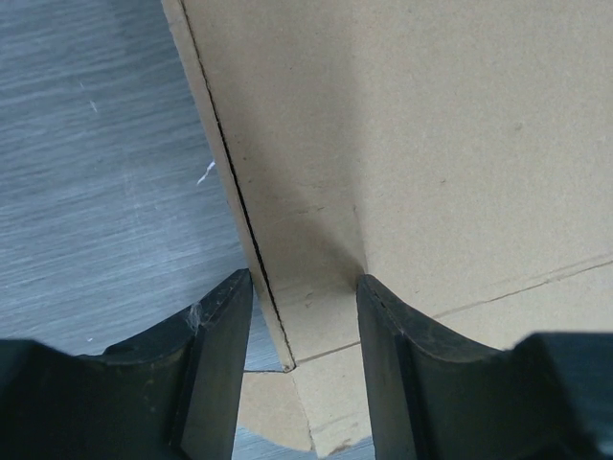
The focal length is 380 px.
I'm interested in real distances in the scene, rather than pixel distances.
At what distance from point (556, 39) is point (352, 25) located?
3.79 inches

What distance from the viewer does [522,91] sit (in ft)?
0.58

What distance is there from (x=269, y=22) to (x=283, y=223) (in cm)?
8.8

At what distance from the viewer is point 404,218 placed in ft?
0.64

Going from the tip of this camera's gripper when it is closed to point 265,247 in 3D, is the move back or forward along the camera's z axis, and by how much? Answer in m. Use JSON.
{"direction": "forward", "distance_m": 0.040}

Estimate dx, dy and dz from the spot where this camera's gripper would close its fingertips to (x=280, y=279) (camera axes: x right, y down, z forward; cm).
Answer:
(-1.2, 0.8, 4.8)

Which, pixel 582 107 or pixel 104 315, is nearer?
pixel 582 107

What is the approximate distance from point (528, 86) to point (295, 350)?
0.601 feet

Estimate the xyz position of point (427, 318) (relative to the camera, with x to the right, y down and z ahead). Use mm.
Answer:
(31, 22, 95)

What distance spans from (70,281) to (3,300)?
1.43 inches

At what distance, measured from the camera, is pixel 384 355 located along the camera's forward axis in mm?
95

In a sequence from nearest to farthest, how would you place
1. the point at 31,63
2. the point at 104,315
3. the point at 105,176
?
1. the point at 31,63
2. the point at 105,176
3. the point at 104,315

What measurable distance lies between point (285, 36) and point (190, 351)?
0.13 m

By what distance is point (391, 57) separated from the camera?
0.536 feet

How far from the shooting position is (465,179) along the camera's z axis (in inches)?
7.47

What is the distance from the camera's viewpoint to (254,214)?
0.18m

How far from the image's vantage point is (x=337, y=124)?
17.1 cm

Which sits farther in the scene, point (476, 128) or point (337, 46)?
point (476, 128)

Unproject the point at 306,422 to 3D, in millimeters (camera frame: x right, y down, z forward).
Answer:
(0, 137, 268)

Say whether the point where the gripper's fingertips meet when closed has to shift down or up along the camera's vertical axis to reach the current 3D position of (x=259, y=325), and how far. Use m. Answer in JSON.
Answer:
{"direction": "down", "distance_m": 0.041}

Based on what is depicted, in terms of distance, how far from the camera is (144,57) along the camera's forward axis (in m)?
0.16

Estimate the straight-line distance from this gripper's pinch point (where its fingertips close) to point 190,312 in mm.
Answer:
59

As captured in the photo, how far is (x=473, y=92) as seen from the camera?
17.4cm

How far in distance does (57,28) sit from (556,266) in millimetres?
277

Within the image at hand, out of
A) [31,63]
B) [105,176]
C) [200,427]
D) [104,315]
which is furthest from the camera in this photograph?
[104,315]

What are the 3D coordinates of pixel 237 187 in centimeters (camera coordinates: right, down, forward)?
(-3.3, -2.1, 17.6)

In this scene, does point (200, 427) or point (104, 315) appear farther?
point (104, 315)
